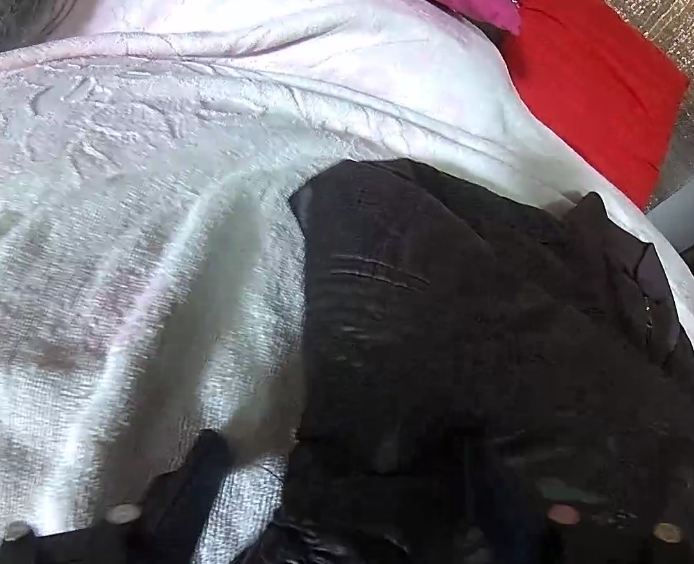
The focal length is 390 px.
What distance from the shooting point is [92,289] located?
0.134 metres

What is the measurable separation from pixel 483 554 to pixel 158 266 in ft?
0.504

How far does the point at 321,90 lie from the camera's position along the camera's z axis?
0.965 ft

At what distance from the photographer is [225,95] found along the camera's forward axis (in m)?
0.245

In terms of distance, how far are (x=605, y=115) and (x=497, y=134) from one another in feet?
1.180

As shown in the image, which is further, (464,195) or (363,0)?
(363,0)

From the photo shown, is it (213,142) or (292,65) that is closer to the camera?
(213,142)

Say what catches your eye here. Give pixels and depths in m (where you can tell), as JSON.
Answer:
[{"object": "large black garment", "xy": [469, 355]}, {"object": "red pillow", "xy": [597, 66], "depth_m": 0.514}]

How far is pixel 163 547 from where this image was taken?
0.200 ft

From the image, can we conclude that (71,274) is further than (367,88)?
No

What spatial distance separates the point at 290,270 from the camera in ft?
0.573

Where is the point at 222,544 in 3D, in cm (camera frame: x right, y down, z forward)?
(-4.0, 8.2, 10.0)

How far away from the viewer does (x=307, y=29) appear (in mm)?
295

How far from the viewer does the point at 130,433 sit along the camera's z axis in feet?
0.356

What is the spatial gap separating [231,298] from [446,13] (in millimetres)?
388

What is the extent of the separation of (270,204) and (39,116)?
0.172m

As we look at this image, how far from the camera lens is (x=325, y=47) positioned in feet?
0.988

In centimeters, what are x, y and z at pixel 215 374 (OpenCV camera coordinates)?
(-4.8, 3.3, 13.5)
